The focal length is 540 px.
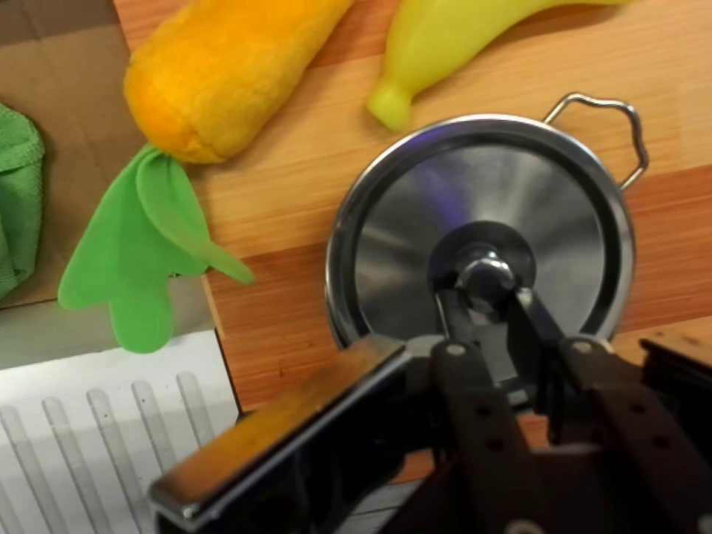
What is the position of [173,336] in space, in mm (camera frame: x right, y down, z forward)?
(-71, 27, 222)

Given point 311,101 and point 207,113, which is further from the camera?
point 311,101

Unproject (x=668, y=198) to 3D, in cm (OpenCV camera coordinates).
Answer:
(11.7, -2.6, 19.5)

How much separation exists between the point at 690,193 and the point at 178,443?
22.5cm

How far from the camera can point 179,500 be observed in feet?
0.26

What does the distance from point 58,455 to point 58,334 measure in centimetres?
5.0

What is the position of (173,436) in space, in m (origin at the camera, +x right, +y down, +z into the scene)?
(-0.074, 0.070, 0.231)

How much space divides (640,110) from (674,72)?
17 mm

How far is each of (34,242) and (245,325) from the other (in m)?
0.16

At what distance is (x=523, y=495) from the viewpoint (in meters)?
0.07

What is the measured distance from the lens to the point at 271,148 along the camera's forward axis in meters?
0.20

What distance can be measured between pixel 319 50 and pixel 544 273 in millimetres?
102

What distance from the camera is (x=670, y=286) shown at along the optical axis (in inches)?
8.06

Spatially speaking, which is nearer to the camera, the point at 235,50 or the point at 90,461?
the point at 235,50

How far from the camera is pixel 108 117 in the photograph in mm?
286

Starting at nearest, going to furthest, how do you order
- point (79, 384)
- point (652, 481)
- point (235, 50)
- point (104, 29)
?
point (652, 481) → point (235, 50) → point (79, 384) → point (104, 29)

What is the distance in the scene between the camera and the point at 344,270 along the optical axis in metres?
0.18

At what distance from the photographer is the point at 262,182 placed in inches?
7.93

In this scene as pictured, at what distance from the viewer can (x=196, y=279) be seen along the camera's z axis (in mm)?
222

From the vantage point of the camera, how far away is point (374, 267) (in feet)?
0.59

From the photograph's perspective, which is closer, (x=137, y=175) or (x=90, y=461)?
(x=137, y=175)

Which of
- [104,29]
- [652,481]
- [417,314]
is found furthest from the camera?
[104,29]

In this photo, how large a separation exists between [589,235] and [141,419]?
187 mm
